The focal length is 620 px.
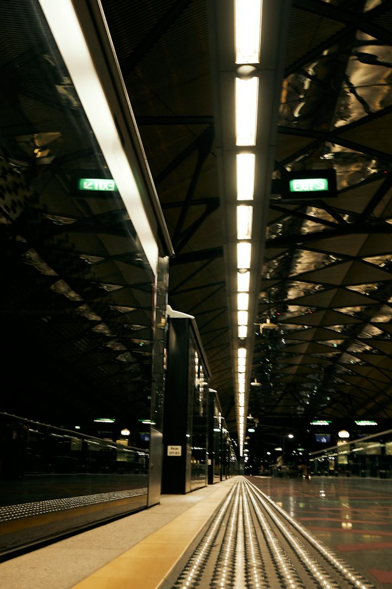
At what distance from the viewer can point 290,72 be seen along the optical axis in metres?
11.3

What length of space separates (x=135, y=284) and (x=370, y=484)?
73.8 feet

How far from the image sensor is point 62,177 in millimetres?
3994

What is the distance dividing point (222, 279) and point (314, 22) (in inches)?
578

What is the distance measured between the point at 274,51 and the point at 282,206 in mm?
9534

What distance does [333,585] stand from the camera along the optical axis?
257 centimetres

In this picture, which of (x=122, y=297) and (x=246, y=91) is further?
(x=246, y=91)

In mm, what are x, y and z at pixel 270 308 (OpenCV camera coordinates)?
(3594, 659, 29858)

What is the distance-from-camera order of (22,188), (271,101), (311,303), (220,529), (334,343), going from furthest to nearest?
(334,343) > (311,303) > (271,101) > (220,529) > (22,188)

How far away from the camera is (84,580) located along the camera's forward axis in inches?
104

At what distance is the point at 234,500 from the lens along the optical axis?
9.79 metres

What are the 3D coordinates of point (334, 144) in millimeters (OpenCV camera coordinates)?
(3325, -3614, 14590)

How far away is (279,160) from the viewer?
1548cm

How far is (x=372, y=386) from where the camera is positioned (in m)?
51.1

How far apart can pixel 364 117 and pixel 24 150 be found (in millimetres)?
11824

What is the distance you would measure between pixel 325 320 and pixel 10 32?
3049 cm

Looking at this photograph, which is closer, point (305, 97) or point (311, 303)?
point (305, 97)

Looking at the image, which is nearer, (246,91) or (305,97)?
(246,91)

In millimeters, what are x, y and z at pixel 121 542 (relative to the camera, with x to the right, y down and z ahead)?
(-466, 1563, 4027)

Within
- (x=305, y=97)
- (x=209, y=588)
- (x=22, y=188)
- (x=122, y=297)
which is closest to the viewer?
(x=209, y=588)

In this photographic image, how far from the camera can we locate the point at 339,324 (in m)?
32.8

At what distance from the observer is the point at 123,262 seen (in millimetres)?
6326

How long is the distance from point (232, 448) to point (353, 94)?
68885 mm
